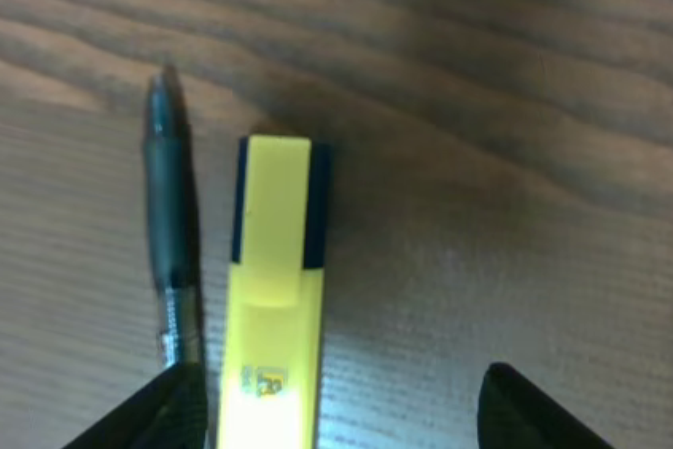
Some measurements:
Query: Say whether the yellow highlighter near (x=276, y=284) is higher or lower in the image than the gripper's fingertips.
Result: Higher.
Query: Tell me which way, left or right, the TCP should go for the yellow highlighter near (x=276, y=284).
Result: Left.
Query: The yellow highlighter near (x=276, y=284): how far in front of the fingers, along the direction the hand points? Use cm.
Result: 3.7 cm.
